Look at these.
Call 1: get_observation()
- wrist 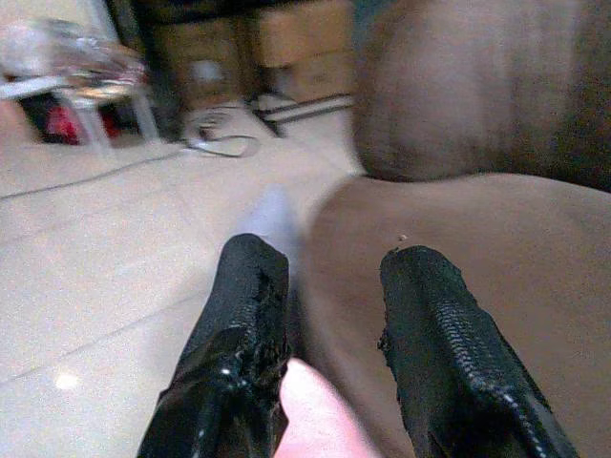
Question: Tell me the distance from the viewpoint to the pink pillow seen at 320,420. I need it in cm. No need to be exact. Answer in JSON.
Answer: {"result_cm": 37}

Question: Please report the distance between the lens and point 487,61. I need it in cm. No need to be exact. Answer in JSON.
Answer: {"result_cm": 57}

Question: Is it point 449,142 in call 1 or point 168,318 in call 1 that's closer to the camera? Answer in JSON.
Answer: {"result": "point 449,142 in call 1"}

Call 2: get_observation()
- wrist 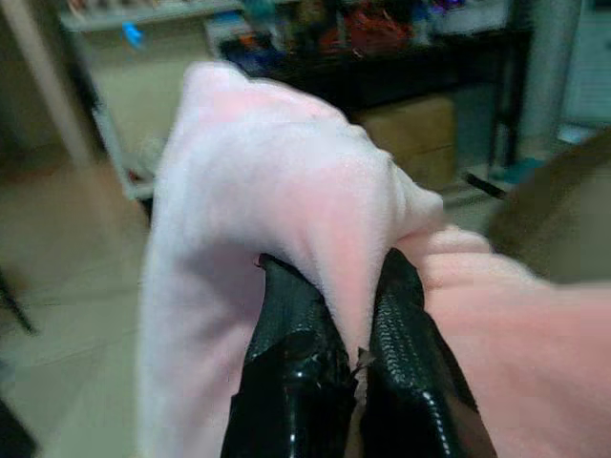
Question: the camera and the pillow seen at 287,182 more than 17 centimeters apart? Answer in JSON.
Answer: {"result": false}

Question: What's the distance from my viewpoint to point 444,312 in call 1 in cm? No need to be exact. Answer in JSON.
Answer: {"result_cm": 7}

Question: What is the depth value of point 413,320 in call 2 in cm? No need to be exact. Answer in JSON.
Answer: {"result_cm": 6}

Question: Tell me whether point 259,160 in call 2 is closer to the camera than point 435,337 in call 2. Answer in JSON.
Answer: {"result": false}

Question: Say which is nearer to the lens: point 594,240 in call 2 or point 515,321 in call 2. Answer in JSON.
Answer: {"result": "point 515,321 in call 2"}

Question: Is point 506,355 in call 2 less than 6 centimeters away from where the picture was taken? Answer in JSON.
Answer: {"result": false}

